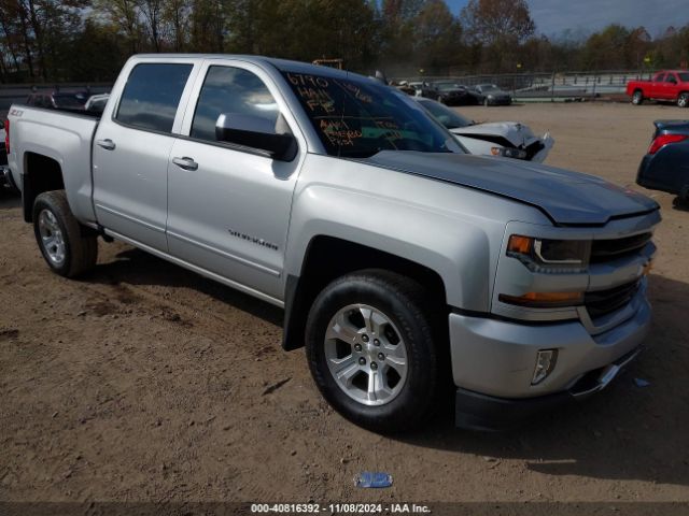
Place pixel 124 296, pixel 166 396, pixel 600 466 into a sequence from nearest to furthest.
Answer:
pixel 600 466, pixel 166 396, pixel 124 296

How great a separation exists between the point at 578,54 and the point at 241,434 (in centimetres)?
8736

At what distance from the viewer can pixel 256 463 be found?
2.81 metres

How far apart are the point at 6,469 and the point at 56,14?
50.9m

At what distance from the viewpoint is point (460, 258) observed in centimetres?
253

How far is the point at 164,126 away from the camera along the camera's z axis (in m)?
4.10

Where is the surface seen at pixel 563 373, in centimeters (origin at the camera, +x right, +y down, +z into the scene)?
(96, 51, 262)

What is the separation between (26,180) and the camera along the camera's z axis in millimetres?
5371

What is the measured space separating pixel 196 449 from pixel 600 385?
195 cm

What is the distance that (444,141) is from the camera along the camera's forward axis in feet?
13.6

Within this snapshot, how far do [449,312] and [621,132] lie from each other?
61.5 ft

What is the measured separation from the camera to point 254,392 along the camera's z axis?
3424 mm

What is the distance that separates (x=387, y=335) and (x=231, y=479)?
3.25ft

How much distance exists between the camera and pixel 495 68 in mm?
74312

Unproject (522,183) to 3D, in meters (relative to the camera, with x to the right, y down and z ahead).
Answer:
(0.88, -0.37, 2.94)

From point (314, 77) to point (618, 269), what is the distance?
214cm

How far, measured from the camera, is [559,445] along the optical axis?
3.01m

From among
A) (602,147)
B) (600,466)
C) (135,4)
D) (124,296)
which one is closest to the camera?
(600,466)

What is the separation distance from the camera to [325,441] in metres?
2.99

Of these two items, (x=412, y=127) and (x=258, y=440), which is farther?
(x=412, y=127)

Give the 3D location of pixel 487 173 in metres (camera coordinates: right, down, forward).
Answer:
(0.74, -0.44, 3.07)

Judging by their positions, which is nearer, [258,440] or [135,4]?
[258,440]

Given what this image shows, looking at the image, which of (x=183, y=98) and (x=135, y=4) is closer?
(x=183, y=98)
